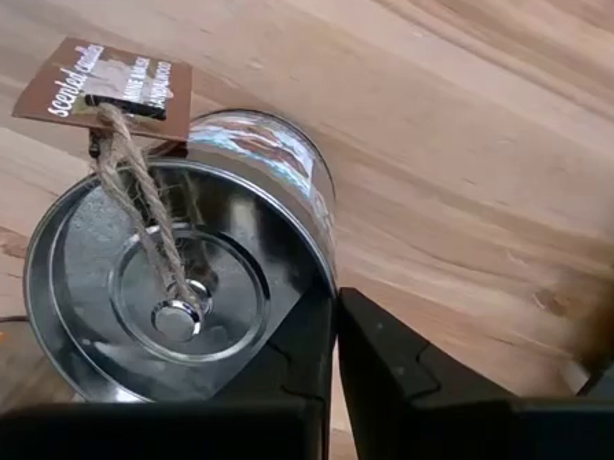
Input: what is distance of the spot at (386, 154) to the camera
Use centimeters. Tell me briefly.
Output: The depth of the spot at (386, 154) is 19.0 cm.
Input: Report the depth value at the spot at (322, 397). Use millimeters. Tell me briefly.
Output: The spot at (322, 397) sits 58 mm from the camera.
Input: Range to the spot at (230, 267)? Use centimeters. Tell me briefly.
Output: The estimated depth of the spot at (230, 267) from the camera is 10.8 cm.
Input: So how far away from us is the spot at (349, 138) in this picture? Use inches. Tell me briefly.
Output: The spot at (349, 138) sits 7.3 in from the camera.
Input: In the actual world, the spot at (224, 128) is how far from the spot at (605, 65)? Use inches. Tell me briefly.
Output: Straight-line distance, the spot at (224, 128) to the spot at (605, 65): 6.1 in.
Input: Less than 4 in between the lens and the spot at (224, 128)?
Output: nope
